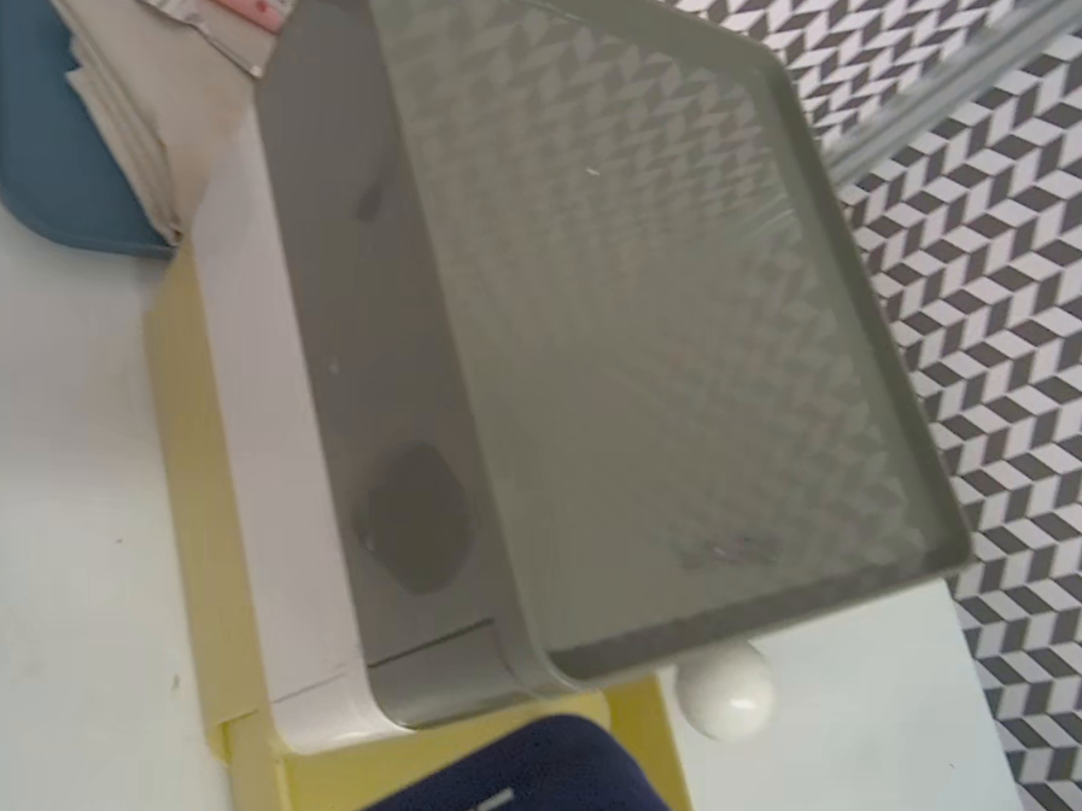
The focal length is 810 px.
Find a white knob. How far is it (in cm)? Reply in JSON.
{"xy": [724, 683], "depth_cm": 24.5}
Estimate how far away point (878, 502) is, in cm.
26.9
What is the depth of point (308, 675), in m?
0.258
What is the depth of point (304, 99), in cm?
24.1
